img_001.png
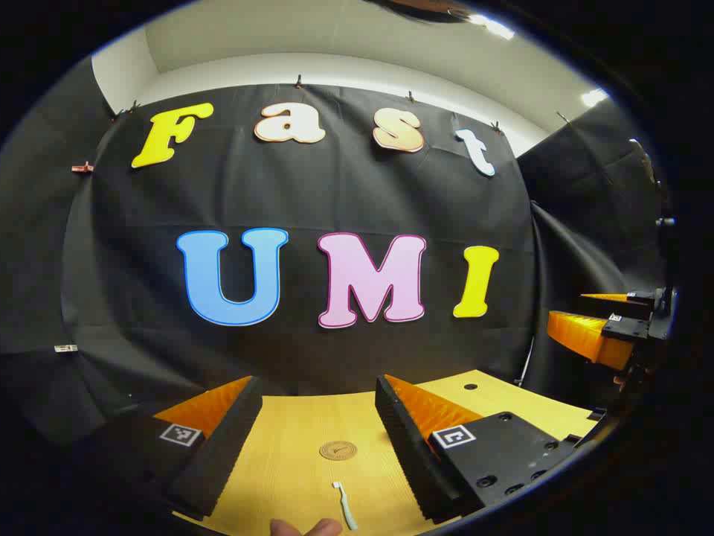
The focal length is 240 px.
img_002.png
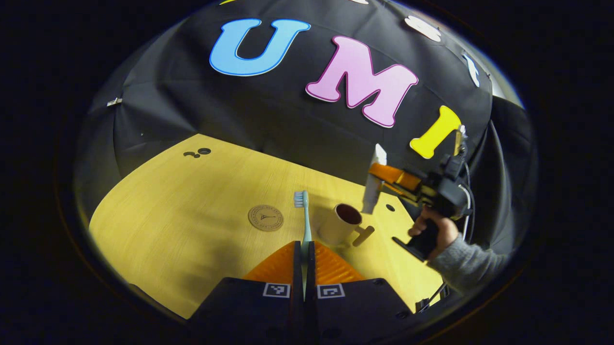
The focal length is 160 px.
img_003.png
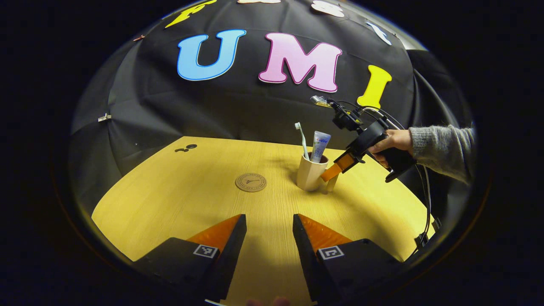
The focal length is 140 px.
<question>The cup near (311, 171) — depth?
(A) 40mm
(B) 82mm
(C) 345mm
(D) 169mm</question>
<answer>(C) 345mm</answer>
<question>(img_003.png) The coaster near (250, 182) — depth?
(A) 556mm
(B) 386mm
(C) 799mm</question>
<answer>(B) 386mm</answer>
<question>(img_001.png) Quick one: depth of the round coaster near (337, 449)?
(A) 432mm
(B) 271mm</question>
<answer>(A) 432mm</answer>
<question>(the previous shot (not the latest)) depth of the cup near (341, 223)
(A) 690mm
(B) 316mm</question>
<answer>(B) 316mm</answer>
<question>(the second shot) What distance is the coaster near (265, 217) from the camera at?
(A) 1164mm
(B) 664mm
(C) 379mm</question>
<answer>(C) 379mm</answer>
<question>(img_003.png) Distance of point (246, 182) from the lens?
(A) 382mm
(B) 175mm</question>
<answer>(A) 382mm</answer>
